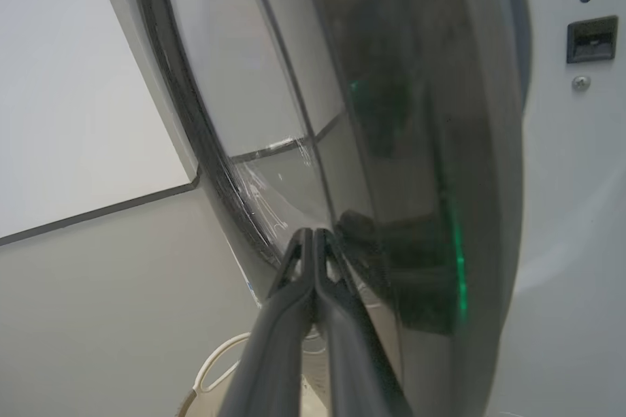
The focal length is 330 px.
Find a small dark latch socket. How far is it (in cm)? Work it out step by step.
Location: (592, 37)
Edges: (592, 19), (592, 61)
Size in pixels = 61 − 19 = 42 px
Actual size ≈ 1.9 cm
Depth = focal length × actual size ÷ size in pixels = 330 × 1.9 ÷ 42 = 14.9 cm
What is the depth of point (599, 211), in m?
0.178
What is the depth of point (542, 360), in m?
0.240
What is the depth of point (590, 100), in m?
0.166
